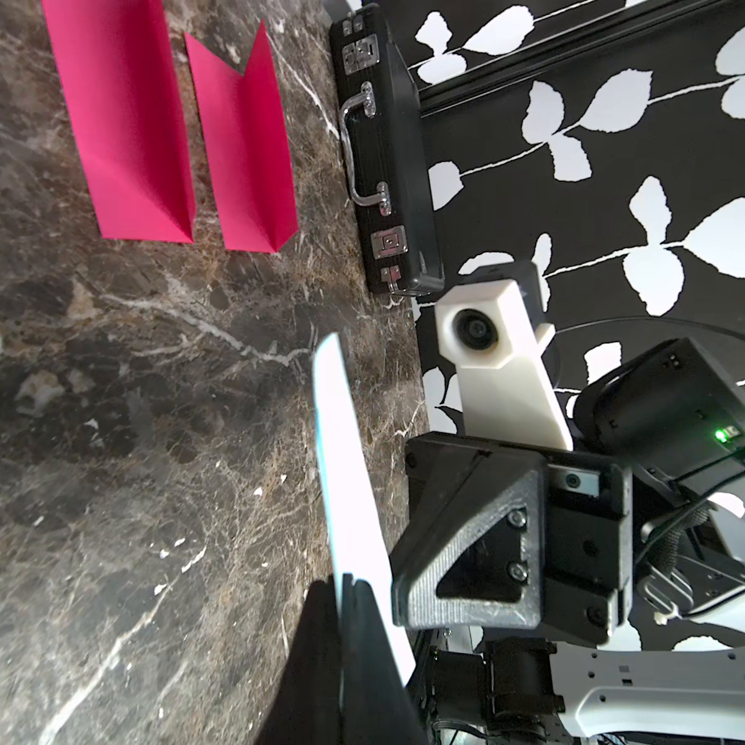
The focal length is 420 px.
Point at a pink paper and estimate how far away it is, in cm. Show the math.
Location: (110, 42)
Edge pixels: (73, 130), (181, 107)
Span in the image = √((181 - 73)² + (130 - 107)²) = 110 px
Real span ≈ 5.2 cm
Depth = focal length · real span / span in the image = 420 · 5.2 / 110 = 19.9 cm
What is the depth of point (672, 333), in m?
0.640
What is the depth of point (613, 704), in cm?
36.6
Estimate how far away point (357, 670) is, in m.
0.065
